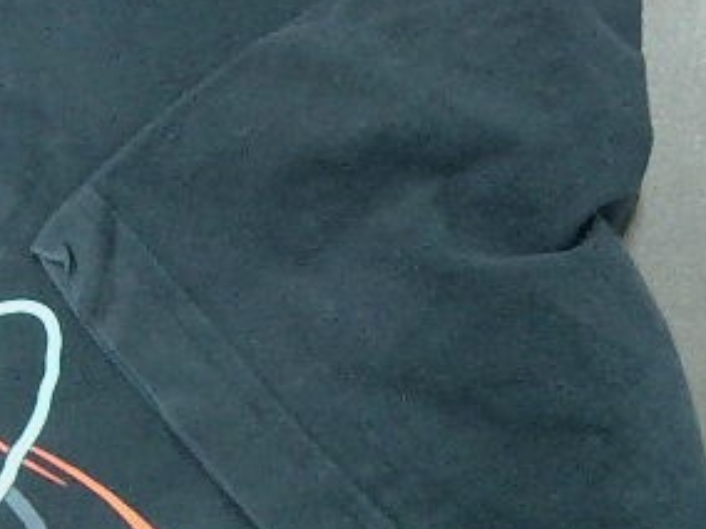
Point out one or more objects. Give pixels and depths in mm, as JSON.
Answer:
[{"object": "sleeve", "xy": [418, 381], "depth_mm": 265}]

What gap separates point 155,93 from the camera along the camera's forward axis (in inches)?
12.25

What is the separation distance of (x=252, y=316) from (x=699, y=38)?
5.07 inches

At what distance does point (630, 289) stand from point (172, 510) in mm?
124

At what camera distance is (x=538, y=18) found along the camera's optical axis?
0.278m

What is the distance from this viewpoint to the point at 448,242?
0.268m

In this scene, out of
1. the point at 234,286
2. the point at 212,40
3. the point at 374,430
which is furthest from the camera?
the point at 212,40

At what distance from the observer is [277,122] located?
0.293 meters

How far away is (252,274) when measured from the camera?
288 mm

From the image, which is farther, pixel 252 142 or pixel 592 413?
pixel 252 142

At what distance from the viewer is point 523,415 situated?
253 millimetres

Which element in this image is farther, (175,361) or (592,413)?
(175,361)

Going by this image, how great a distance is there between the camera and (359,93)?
0.939ft

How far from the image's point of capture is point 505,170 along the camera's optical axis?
265mm

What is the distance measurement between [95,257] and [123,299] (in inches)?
0.57

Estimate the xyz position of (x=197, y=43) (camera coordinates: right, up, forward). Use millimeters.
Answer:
(-42, 60, 312)

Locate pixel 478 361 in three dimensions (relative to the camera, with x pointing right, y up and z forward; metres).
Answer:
(0.028, -0.022, 0.259)

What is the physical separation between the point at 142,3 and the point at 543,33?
0.113 metres
